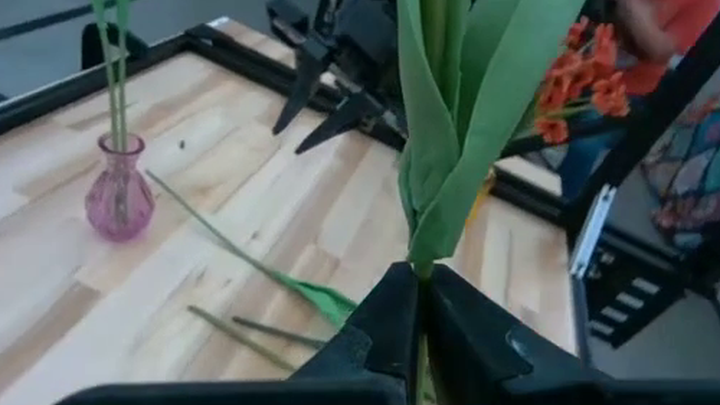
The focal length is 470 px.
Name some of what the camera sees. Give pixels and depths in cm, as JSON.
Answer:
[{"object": "green stem", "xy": [422, 267], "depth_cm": 10.2}, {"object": "long leaves", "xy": [467, 101], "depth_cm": 10.5}]

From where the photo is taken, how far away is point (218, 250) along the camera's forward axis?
0.51 metres

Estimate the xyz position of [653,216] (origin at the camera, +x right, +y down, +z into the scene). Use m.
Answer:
(1.944, 0.096, 3.001)

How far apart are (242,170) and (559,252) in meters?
0.50

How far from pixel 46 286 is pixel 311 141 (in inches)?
10.51

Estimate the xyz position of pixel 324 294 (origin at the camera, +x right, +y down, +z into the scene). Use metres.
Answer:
(-0.037, 0.098, 0.497)

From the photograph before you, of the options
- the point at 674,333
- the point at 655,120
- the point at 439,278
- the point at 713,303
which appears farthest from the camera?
the point at 713,303

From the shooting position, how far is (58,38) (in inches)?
88.10

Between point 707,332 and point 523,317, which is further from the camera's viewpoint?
point 707,332

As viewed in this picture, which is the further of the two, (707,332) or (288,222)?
(707,332)

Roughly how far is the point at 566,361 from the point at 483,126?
5.3cm

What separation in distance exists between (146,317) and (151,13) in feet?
9.13

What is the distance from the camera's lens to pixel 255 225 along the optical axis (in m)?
0.56

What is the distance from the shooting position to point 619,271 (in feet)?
2.59

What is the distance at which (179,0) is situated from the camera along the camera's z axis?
298.8 centimetres

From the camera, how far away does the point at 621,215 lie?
284.5 centimetres

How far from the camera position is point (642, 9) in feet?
5.90

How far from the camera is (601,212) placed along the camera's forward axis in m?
0.72
